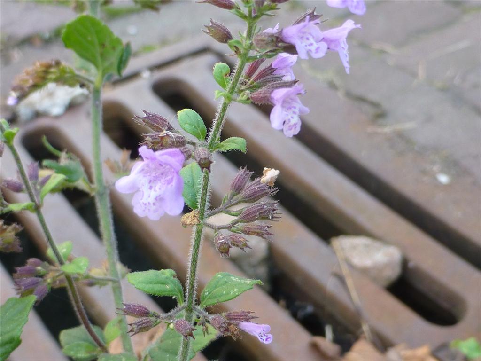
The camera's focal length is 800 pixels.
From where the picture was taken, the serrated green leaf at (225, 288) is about 213 mm away.
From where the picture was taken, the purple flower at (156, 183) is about 199 mm away.
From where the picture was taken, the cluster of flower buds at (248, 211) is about 212 mm away.
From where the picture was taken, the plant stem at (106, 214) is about 271 mm away.
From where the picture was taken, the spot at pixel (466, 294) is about 280 mm away.
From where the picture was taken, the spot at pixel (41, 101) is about 354 mm away.
